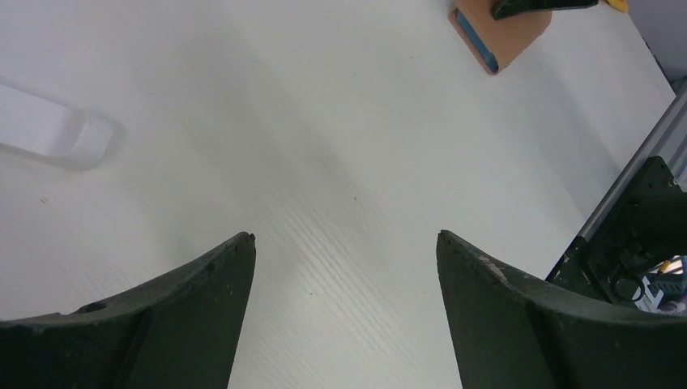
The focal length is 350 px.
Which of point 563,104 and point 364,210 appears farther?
point 563,104

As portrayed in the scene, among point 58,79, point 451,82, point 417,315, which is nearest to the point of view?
point 58,79

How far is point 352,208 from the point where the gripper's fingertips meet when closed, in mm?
110

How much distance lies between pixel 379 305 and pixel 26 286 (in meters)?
0.207

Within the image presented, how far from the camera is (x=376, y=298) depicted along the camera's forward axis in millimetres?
255

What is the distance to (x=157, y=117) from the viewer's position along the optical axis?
218 mm

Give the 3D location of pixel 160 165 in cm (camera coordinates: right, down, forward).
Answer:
(-11.6, -1.8, 21.4)

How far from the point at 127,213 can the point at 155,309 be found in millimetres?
159

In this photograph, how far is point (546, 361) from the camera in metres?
0.066

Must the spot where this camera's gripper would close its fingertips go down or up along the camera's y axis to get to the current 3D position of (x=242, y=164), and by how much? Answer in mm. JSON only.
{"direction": "up", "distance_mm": 40}

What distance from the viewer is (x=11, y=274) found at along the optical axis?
0.179m

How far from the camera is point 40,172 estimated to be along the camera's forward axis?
7.50 inches

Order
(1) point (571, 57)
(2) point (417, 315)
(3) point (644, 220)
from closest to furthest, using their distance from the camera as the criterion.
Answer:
(2) point (417, 315) < (3) point (644, 220) < (1) point (571, 57)

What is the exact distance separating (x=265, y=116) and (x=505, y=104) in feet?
0.767

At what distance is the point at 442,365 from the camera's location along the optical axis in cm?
26.8

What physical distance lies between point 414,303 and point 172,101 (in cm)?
22.1

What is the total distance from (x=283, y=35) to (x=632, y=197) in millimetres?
395

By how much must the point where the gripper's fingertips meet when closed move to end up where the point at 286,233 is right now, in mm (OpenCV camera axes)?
(-41, 7, 88)

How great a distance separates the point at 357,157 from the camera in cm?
26.7

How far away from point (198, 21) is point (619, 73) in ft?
1.555

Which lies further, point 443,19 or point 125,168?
point 443,19

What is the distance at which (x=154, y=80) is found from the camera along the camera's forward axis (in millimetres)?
220

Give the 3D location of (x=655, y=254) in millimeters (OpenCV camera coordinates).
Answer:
(313, 60, 353)

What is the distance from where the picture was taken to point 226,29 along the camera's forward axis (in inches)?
9.57

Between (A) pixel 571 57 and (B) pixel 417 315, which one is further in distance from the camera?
(A) pixel 571 57

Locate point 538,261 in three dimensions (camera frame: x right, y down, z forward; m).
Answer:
(0.176, 0.061, 0.324)

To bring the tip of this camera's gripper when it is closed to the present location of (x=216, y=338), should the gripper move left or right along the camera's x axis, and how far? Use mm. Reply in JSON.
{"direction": "left", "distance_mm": 37}
